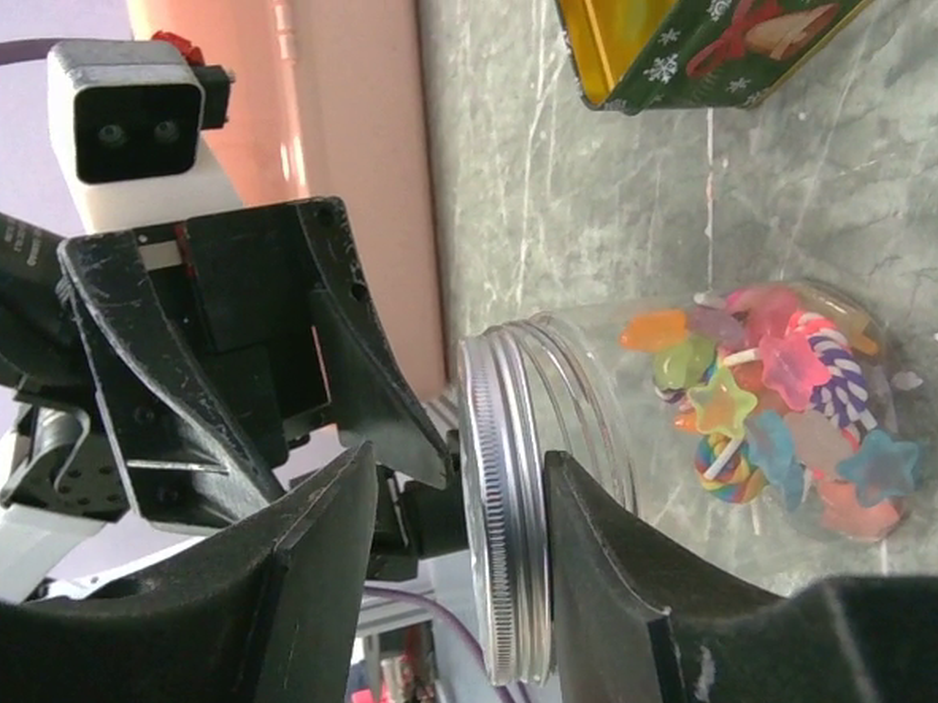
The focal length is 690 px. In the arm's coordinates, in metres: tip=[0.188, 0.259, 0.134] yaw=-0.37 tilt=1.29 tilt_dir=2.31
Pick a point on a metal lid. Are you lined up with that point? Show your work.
Metal lid: at (502, 456)
Where the gripper would land, going straight down: (824, 399)
Error right in the picture ≈ 0.005 m (as if seen from straight overhead; perspective puts the point's pixel left of the landing spot)
Error up in the picture ≈ 0.003 m
Picture right, in the arm's axes = (cos(yaw), sin(yaw)) = (cos(-0.37), sin(-0.37)) = (0.932, -0.362)
Picture up, in the arm's axes = (-sin(yaw), cos(yaw)) = (0.362, 0.932)
Move = error right × picture right + error up × picture up = 0.005 × (0.932, -0.362) + 0.003 × (0.362, 0.932) = (0.006, 0.001) m
Goal = tip + move = (0.188, 0.259) + (0.006, 0.001) = (0.194, 0.260) m
Distance to move = √(0.006² + 0.001²) = 0.006 m
Lined up (within 0.02 m)? 0.006 < 0.02, so yes
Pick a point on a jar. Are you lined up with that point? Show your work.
Jar: at (697, 368)
Where the gripper would land, going straight down: (824, 399)
Error right in the picture ≈ -0.026 m
Error up in the picture ≈ 0.001 m
Picture right, in the arm's axes = (cos(yaw), sin(yaw)) = (cos(-0.37), sin(-0.37)) = (0.932, -0.362)
Picture up, in the arm's axes = (-sin(yaw), cos(yaw)) = (0.362, 0.932)
Move = error right × picture right + error up × picture up = -0.026 × (0.932, -0.362) + 0.001 × (0.362, 0.932) = (-0.024, 0.010) m
Goal = tip + move = (0.188, 0.259) + (-0.024, 0.010) = (0.164, 0.269) m
Distance to move = √((-0.024)² + 0.010²) = 0.026 m
Lined up (within 0.02 m)? 0.026 ≥ 0.02, so no
